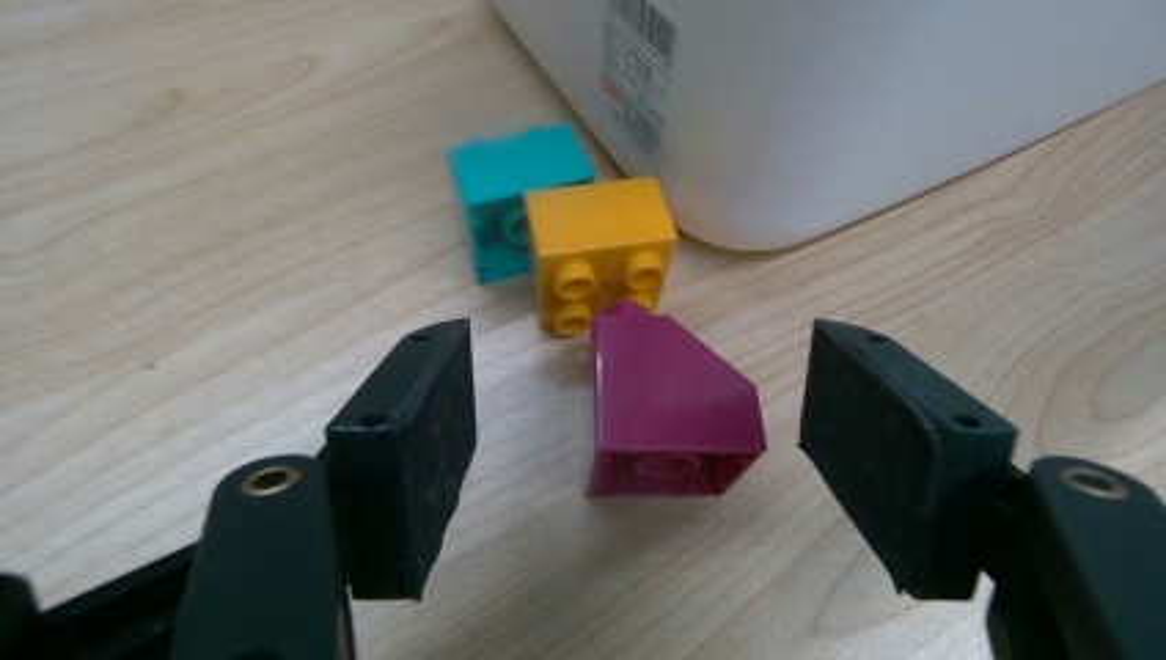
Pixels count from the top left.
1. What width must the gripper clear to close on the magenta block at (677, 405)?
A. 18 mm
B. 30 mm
B
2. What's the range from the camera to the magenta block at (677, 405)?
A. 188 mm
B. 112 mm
B
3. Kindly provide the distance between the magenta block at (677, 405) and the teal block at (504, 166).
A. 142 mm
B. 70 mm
B
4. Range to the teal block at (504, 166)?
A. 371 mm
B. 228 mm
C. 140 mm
C
